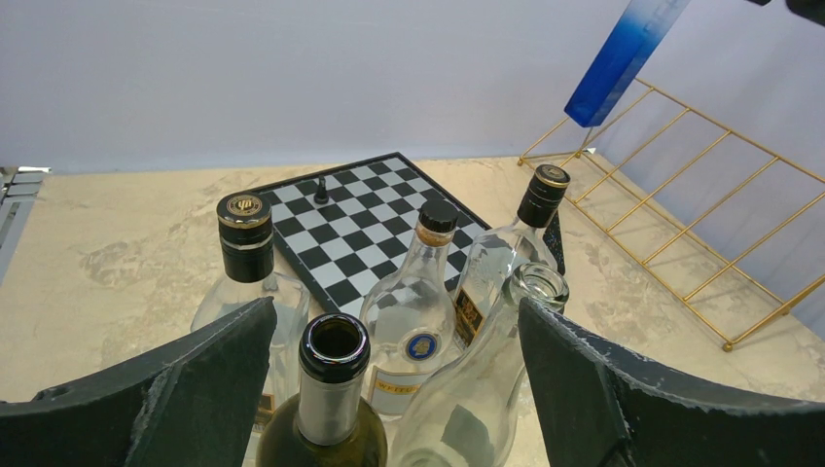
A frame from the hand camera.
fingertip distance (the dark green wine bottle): 8.4 cm
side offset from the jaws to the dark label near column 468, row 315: right: 5.8 cm
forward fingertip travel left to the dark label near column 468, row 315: 14.1 cm
